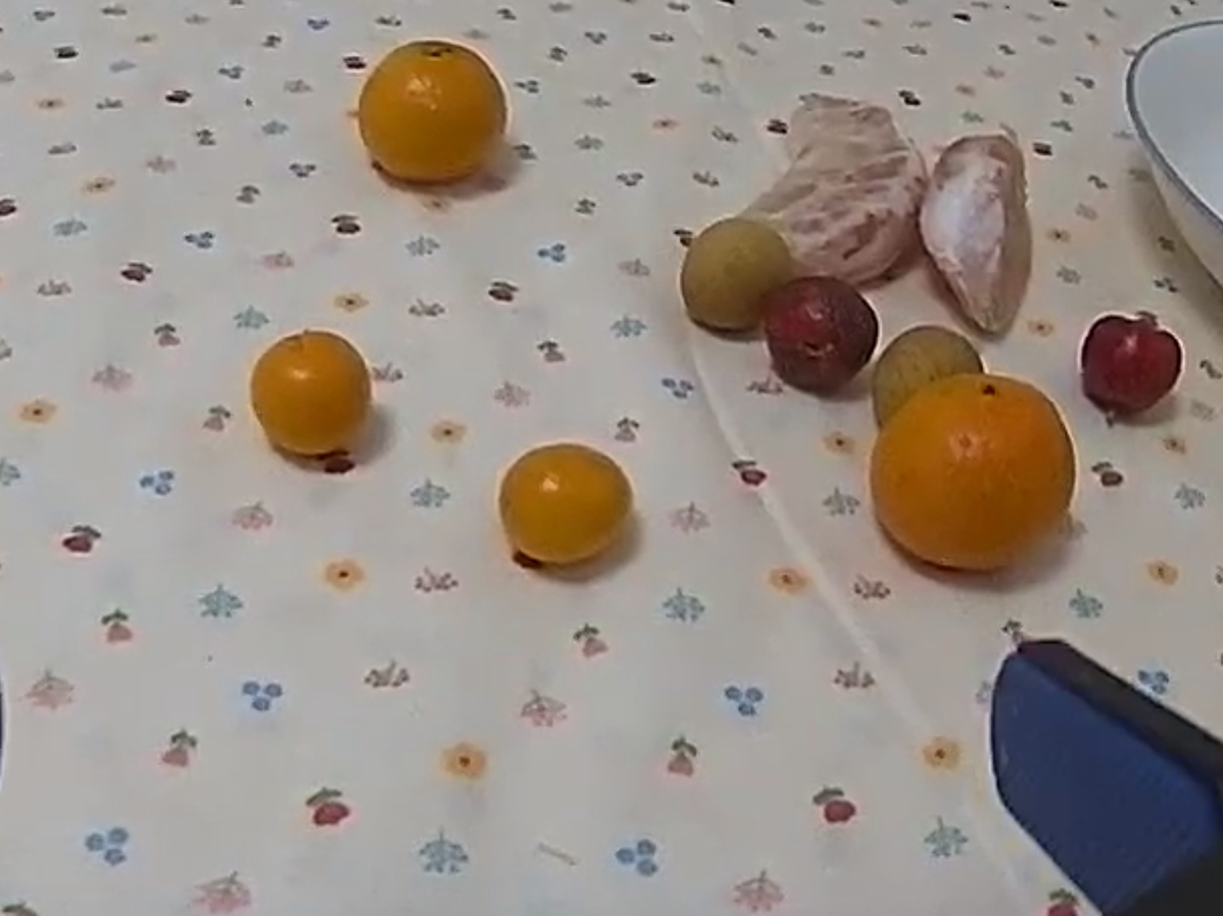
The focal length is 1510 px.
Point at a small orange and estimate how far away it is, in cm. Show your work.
Pixel: (975, 465)
Edge pixels: (971, 374), (971, 569)
Size in pixels = 569 - 374 = 195 px
True size ≈ 4.0 cm
Distance from the camera = focal length * true size / size in pixels = 1510 * 4.0 / 195 = 31.0 cm
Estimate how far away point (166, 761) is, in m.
0.248
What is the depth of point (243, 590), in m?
0.282
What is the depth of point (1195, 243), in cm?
37.4
